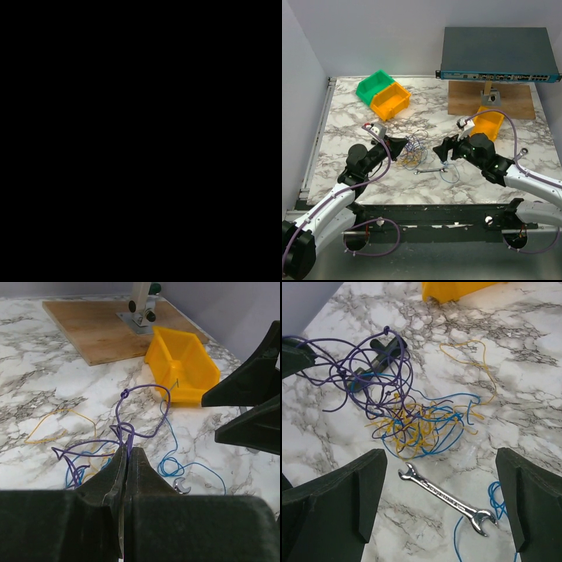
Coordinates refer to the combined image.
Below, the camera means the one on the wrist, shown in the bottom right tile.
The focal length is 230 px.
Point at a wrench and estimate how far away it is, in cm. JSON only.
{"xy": [444, 497], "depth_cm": 29.4}
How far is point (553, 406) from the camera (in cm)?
29.2
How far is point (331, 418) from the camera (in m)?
0.410
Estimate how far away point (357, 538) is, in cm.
10.3
